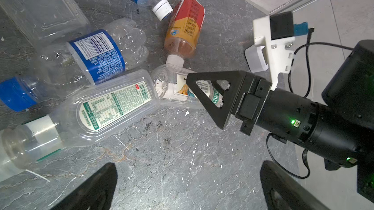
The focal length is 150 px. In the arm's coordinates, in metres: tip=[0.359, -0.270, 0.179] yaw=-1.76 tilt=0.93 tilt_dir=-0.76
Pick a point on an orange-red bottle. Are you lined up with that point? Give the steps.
Orange-red bottle: at (185, 28)
Going straight down, the gripper lands at: (123, 149)
Offset right in the image: about 0.068 m
Offset up in the image: about 0.187 m
Image right, in the arm's axes = (cos(yaw), sin(yaw)) = (cos(-1.76), sin(-1.76)) = (-0.188, -0.982)
Image up, in the arm's axes = (-sin(yaw), cos(yaw)) = (0.982, -0.188)
Move = offset right * image right + offset up * image up = 0.068 * (-0.188, -0.982) + 0.187 * (0.982, -0.188) = (0.171, -0.102) m
Goal = tip + move = (0.359, -0.270) + (0.171, -0.102) = (0.530, -0.372) m
Length of the move = sqrt(0.171^2 + (-0.102)^2) = 0.199 m
Lined up (within 0.02 m)? 0.199 >= 0.02, so no
